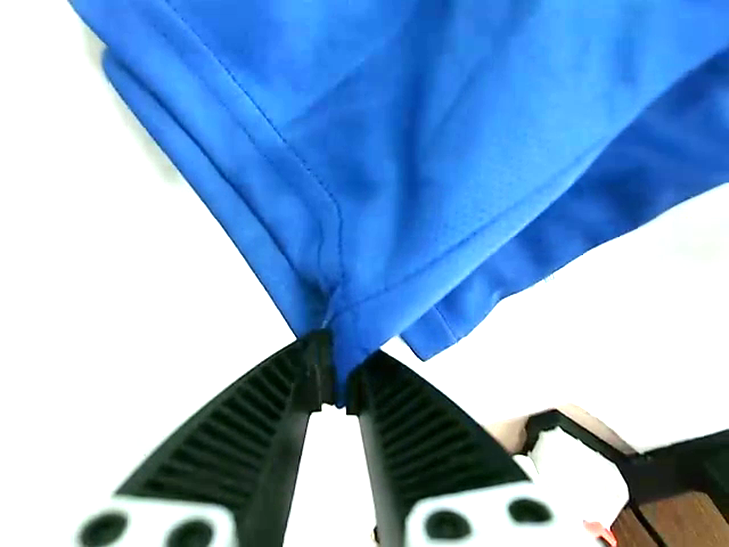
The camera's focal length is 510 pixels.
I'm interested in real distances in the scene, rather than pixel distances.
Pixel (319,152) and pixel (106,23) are 6.8 cm apart.
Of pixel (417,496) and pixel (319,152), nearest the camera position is pixel (417,496).
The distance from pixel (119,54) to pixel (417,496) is 14.0 cm.
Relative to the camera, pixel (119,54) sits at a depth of 14.6 cm.
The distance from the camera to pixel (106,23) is 14.3 cm.
